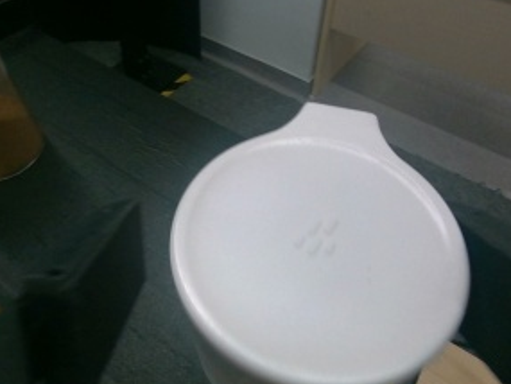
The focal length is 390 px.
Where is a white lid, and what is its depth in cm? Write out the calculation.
Pixel: (318, 257)
Edge pixels: (197, 335), (440, 195)
Span in pixels = sqrt((440 - 197)^2 + (335 - 195)^2) = 280 px
True span: about 6.1 cm
Distance from the camera = focal length * true span / span in pixels = 390 * 6.1 / 280 = 8.5 cm
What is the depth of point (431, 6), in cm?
128.7
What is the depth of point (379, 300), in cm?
7.5
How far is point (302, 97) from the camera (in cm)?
202.5
